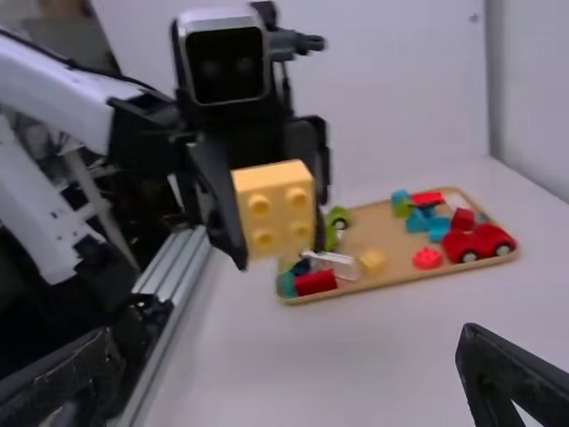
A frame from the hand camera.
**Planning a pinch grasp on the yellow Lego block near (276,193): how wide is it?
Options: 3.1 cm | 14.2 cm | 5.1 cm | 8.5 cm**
3.1 cm

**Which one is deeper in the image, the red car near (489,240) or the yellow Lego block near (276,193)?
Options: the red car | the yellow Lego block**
the red car

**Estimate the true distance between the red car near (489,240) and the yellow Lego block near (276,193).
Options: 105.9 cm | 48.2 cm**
48.2 cm

